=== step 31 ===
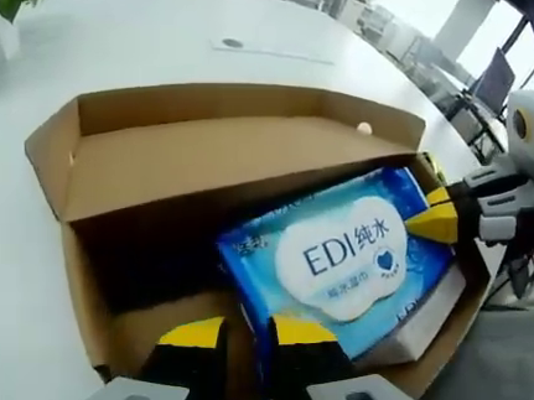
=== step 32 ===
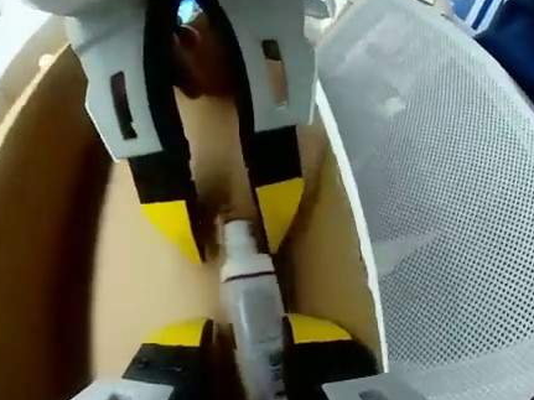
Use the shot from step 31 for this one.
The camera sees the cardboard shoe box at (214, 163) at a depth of 0.156 meters.
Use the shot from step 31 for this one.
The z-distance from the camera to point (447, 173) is 0.452 meters.
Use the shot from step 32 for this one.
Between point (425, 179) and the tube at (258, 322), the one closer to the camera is the tube at (258, 322).
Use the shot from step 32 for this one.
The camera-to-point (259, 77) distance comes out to 0.086 meters.
